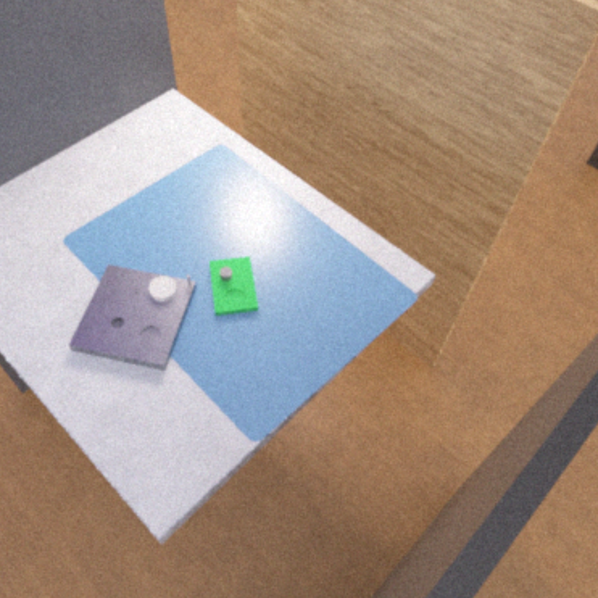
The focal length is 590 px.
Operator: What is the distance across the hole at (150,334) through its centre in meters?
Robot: 0.033
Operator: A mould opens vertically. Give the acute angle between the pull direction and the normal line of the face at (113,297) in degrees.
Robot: 0
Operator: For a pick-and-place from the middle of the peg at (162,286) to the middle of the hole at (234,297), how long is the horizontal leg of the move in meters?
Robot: 0.125
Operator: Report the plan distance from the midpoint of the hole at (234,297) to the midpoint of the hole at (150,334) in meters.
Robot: 0.158
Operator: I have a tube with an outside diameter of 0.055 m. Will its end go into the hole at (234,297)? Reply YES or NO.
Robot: NO
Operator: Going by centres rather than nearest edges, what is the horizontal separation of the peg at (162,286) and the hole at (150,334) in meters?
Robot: 0.090
